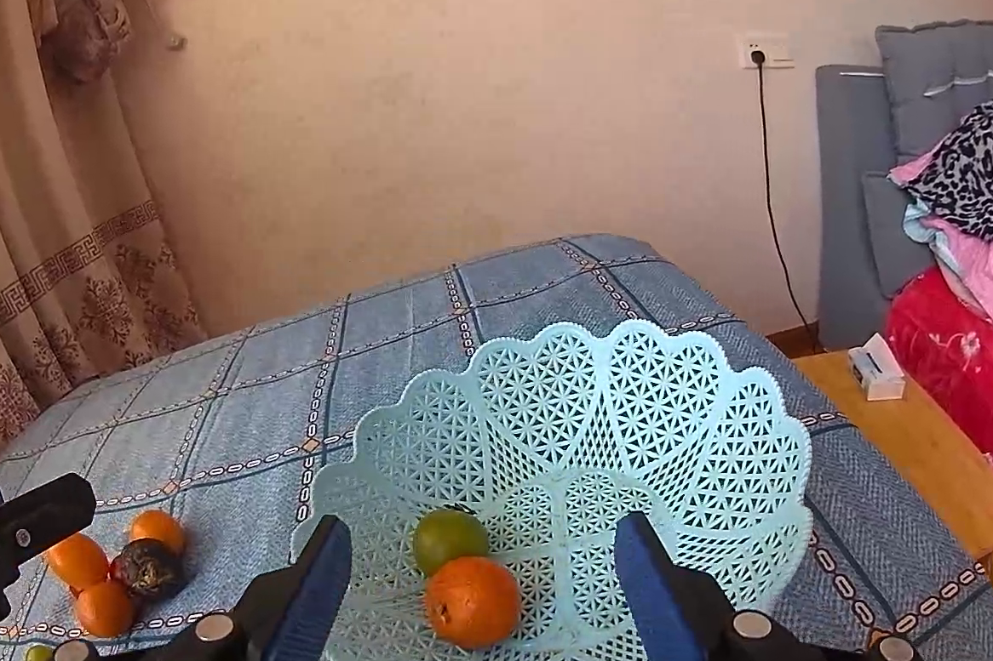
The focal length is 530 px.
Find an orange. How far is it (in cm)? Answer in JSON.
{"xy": [472, 600], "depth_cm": 18.7}
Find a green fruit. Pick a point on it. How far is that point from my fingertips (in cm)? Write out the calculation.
Where the fingertips would meet: pixel (487, 532), depth ≈ 12.9 cm
Green fruit: pixel (450, 538), depth ≈ 22.4 cm
Ahead = object depth − fingertip depth = 22.4 − 12.9 = 9.5 cm
Right of the fingertips ≈ -1.6 cm
Down from the fingertips ≈ 3.0 cm
Total distance = √(ahead² + right² + down²) = √(9.5² + (-1.6)² + 3.0²) = 10.1 cm
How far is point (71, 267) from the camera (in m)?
0.69
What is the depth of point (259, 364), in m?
0.49
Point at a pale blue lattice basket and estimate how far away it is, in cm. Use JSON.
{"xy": [657, 422], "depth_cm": 25.7}
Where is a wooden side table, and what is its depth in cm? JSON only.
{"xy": [932, 439], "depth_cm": 70.9}
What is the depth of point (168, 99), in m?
0.91
